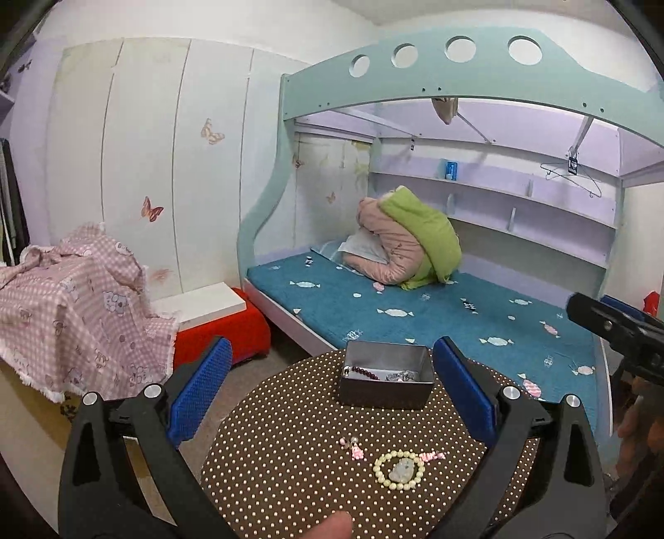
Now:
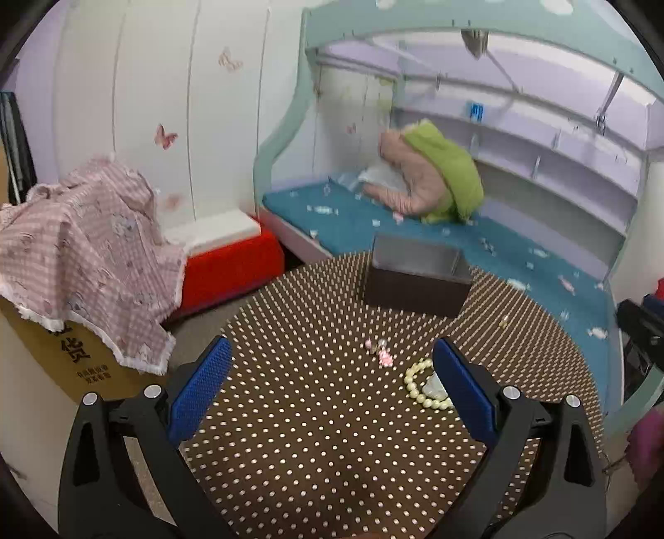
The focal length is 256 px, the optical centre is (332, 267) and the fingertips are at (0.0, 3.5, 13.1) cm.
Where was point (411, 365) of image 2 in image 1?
[379, 456]
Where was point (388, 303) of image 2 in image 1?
[360, 403]
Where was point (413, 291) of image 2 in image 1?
[383, 393]
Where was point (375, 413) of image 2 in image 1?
[349, 495]
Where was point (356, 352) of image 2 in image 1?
[332, 447]
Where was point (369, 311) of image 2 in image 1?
[343, 410]
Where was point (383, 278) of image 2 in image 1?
[354, 384]
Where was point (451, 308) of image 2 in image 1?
[417, 403]
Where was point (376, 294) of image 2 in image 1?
[349, 397]
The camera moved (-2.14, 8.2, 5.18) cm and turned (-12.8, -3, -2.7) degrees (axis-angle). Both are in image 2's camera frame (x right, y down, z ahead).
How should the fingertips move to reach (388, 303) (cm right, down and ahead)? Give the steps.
In image 1: (360, 403)
Lens distortion: too large to triangulate
Depth ≈ 34.5 cm
Right of the camera ≈ 7.7 cm
Down from the camera ≈ 5.0 cm
Offset = (right, down, depth) - fingertips = (7.7, 5.0, 34.5) - (0.0, 3.5, 13.1) = (7.7, 1.5, 21.4) cm
Is that point where the fingertips would close? no
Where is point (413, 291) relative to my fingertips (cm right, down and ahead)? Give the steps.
In image 1: (383, 393)
Lens distortion: too large to triangulate
Depth ≈ 32.4 cm
Right of the camera ≈ 10.8 cm
Down from the camera ≈ 3.2 cm
Offset = (right, down, depth) - fingertips = (10.8, 3.2, 32.4) - (0.0, 3.5, 13.1) = (10.8, -0.3, 19.3) cm
Is that point where the fingertips would close? no
